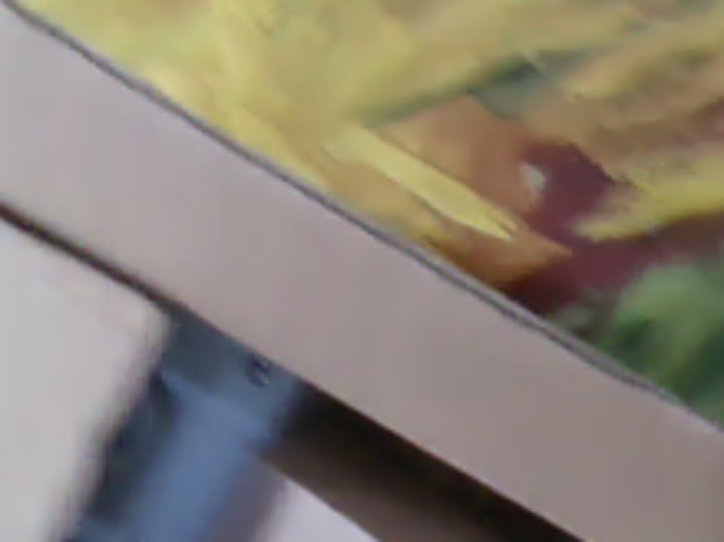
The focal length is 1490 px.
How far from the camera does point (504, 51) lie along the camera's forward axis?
0.415m

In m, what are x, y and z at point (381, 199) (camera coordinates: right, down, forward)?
(0.006, -0.020, 0.420)

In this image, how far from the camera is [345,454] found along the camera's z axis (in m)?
0.364

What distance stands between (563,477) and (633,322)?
157mm

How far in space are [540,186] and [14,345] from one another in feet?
0.563

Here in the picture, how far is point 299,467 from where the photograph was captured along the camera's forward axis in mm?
334

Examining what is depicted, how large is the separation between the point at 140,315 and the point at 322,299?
43mm

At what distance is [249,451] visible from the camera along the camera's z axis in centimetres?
33.1

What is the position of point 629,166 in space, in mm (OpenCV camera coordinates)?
(74, -29, 410)

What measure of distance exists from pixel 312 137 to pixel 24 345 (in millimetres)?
151

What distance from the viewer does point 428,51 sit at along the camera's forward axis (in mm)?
418

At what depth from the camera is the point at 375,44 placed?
420mm

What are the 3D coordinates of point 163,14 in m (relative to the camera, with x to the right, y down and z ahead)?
(-0.054, -0.070, 0.429)

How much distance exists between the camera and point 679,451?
9.41 inches

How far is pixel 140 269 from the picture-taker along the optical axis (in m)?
0.281

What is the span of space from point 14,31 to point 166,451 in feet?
0.418

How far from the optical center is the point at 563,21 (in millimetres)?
412
